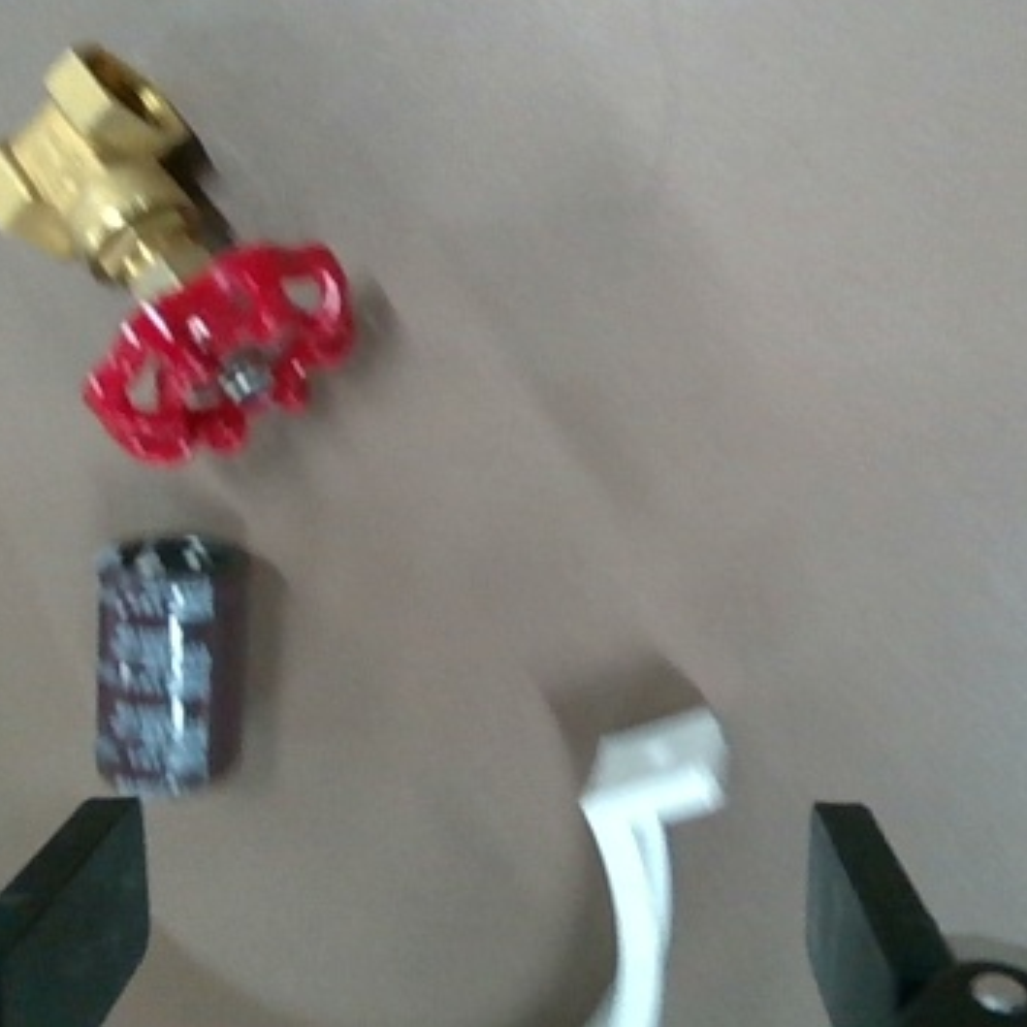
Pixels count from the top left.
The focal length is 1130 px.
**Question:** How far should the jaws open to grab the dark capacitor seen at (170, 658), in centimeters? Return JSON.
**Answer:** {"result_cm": 3}

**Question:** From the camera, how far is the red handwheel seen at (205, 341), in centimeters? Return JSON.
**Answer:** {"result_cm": 19}

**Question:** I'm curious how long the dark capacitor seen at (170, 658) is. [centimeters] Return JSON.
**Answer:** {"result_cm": 5}

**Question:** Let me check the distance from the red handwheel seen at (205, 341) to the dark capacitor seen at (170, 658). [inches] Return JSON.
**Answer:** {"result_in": 3}

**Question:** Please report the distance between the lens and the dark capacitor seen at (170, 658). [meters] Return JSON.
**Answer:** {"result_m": 0.22}

